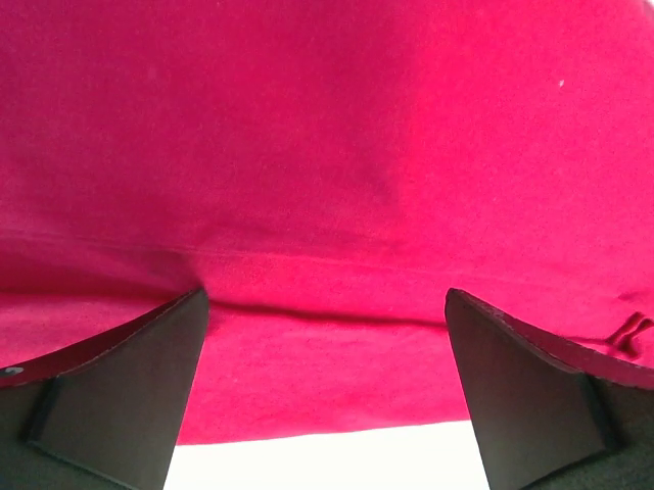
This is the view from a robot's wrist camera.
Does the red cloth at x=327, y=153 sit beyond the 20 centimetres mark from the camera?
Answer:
No
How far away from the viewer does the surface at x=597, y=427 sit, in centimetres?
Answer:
6.5 centimetres
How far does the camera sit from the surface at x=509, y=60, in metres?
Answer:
0.131 metres
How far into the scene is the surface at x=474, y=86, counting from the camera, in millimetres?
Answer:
133 millimetres
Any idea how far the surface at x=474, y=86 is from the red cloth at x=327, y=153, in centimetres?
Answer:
5.4 centimetres
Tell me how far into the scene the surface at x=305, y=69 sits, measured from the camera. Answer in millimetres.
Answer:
113 millimetres
